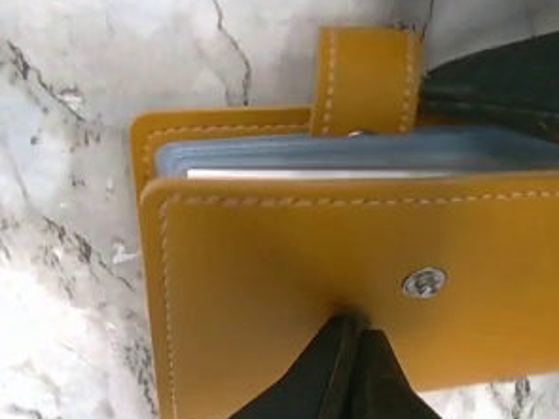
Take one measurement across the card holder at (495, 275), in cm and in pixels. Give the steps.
Actual size ~ 8.1 cm
Opposite edges: (384, 28), (434, 387)
Size in the image = sqrt((434 - 384)**2 + (387 - 28)**2) = 362 px
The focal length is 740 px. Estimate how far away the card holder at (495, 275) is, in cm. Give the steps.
Distance = focal length * actual size / size in the image = 740 * 8.1 / 362 = 16.6 cm
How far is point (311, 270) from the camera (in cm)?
13.6
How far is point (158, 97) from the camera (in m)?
0.156
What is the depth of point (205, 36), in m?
0.154
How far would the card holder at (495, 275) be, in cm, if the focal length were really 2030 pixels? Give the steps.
Distance = focal length * actual size / size in the image = 2030 * 8.1 / 362 = 45.4 cm
